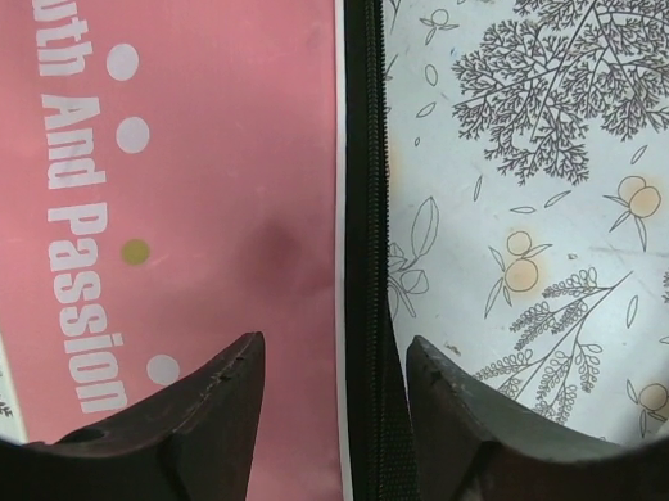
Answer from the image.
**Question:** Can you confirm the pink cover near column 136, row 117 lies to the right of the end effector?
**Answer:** no

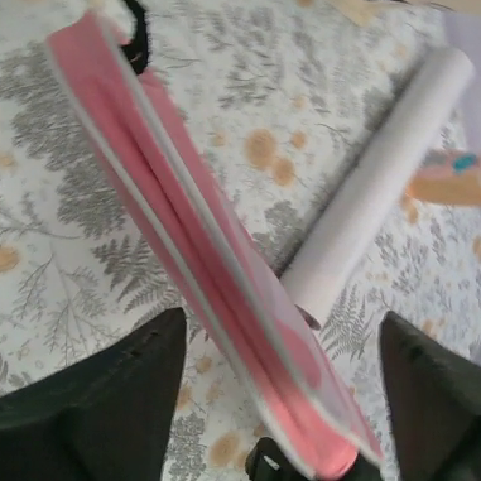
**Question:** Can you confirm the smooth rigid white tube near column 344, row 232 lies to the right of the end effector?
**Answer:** yes

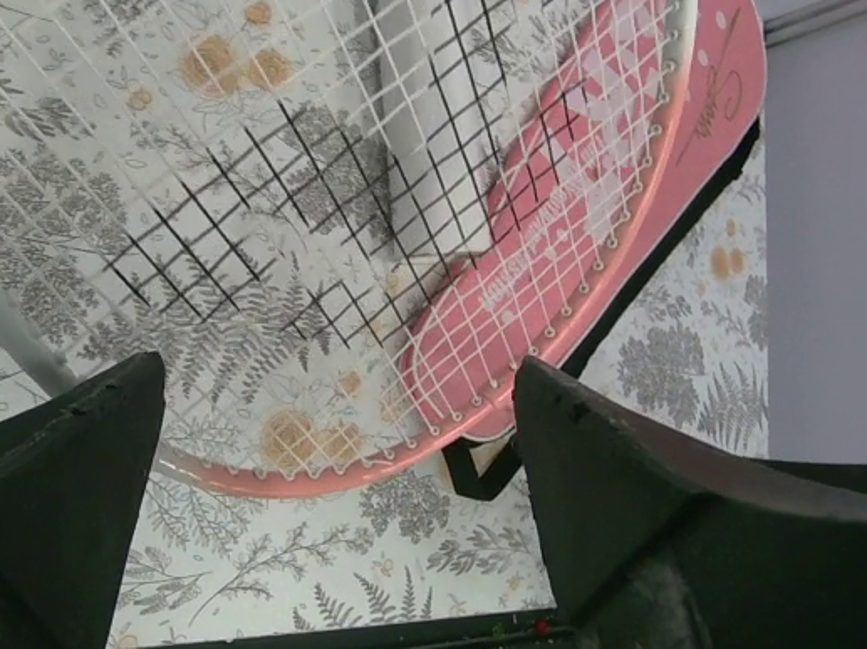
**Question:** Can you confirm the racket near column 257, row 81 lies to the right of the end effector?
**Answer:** no

